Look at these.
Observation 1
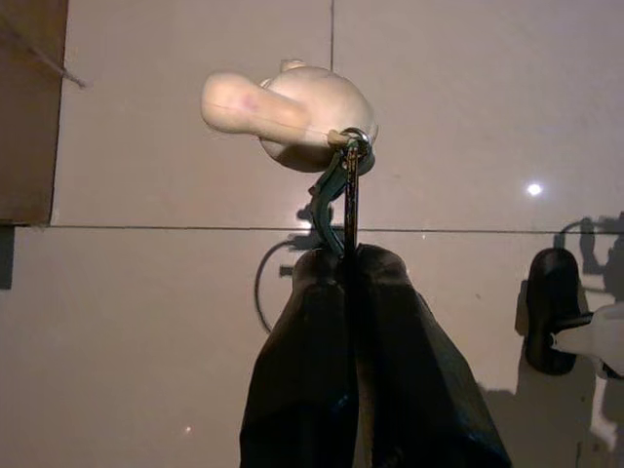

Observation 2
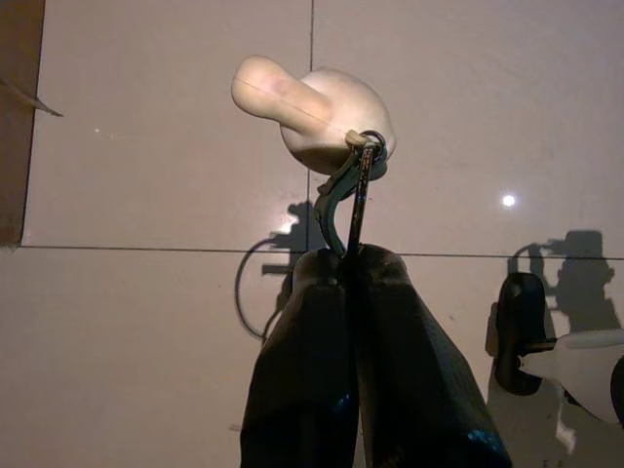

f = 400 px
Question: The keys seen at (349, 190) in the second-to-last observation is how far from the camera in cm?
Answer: about 9.3 centimeters

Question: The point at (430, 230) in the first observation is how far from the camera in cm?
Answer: about 61.5 centimeters

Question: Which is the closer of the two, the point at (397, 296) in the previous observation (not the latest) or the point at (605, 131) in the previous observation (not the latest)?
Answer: the point at (397, 296) in the previous observation (not the latest)

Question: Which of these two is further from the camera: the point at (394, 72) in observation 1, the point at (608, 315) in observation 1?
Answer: the point at (394, 72) in observation 1

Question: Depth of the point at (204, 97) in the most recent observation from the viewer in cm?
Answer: about 61.1 centimeters

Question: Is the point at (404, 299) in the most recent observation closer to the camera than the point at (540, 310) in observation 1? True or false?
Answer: true

